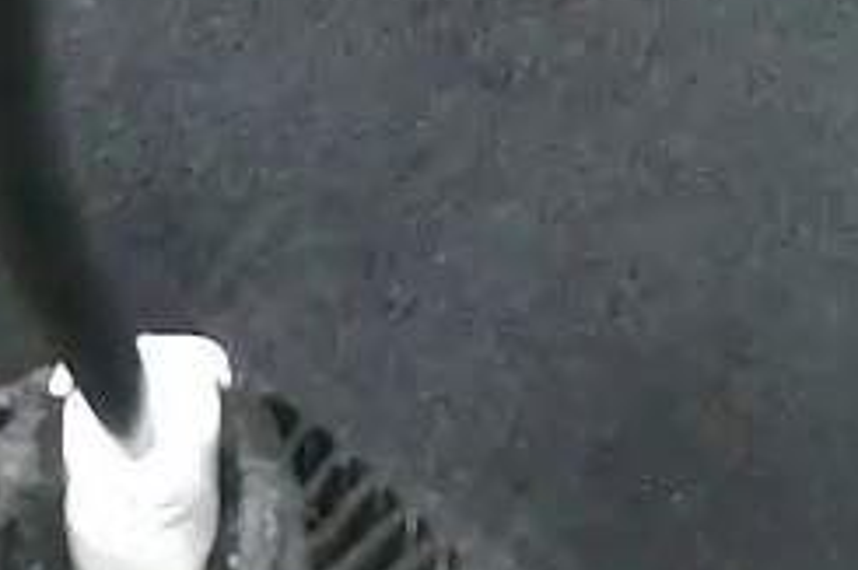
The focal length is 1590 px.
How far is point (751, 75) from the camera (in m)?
0.233
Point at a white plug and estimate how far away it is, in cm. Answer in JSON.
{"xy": [138, 561], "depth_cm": 12.6}
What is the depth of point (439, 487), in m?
0.226
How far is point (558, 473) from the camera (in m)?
0.226
